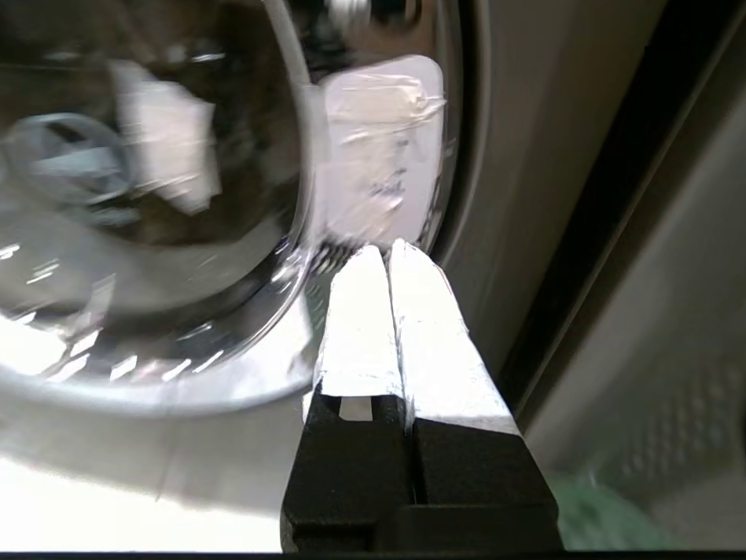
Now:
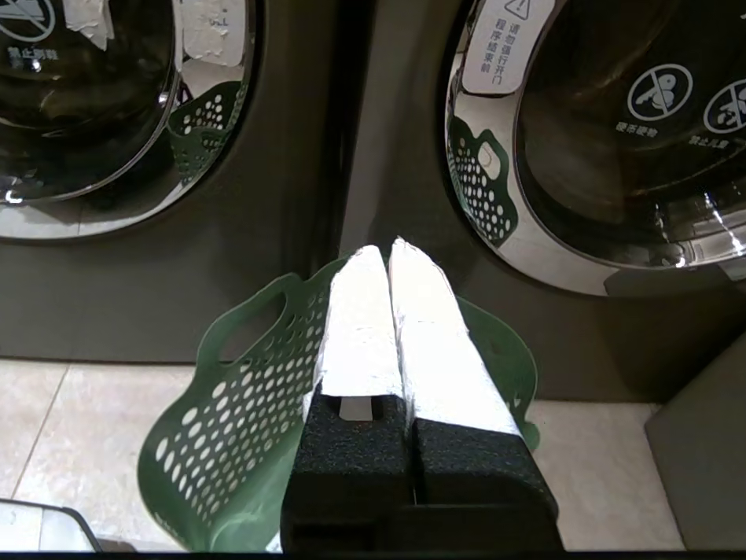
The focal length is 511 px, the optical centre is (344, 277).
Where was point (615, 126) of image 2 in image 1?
out of view
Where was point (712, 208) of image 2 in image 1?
out of view
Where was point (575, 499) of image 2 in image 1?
out of view
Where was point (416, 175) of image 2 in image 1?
[695, 412]
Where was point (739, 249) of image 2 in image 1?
out of view
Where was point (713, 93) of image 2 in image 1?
out of view
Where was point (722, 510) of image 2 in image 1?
out of view
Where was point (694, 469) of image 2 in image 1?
out of view
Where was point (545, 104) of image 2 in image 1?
out of view
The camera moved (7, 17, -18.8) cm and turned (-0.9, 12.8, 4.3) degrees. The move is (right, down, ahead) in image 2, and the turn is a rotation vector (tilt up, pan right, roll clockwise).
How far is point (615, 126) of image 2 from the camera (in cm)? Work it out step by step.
In image 1: out of view, so can't triangulate
Estimated depth ≈ 47.7 cm
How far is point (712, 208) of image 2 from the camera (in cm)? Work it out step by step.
In image 1: out of view, so can't triangulate
Estimated depth ≈ 54.9 cm
